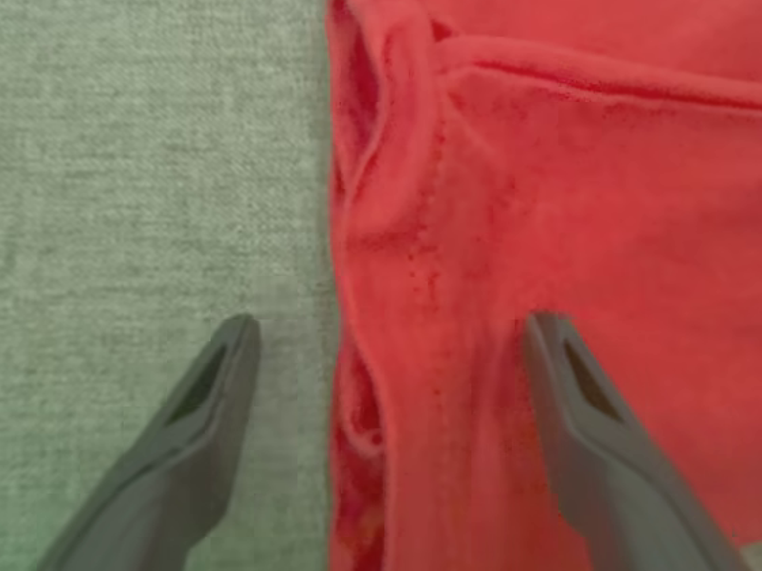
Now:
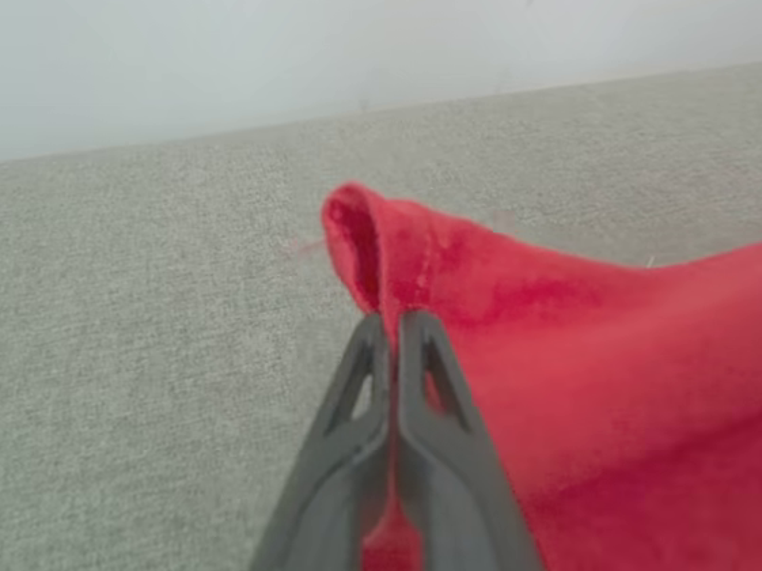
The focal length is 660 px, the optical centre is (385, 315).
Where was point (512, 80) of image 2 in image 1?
out of view
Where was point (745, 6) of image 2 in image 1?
out of view
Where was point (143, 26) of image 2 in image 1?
out of view
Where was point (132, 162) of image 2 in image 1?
out of view
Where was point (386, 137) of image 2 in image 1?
out of view
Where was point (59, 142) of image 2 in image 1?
out of view
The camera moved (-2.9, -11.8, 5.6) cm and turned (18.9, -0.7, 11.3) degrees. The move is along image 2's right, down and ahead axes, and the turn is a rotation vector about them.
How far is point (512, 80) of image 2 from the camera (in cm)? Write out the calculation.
Same point in image 1: out of view, so can't triangulate
Depth ≈ 48.5 cm
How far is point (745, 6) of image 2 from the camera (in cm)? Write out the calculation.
Same point in image 1: out of view, so can't triangulate
Depth ≈ 49.3 cm
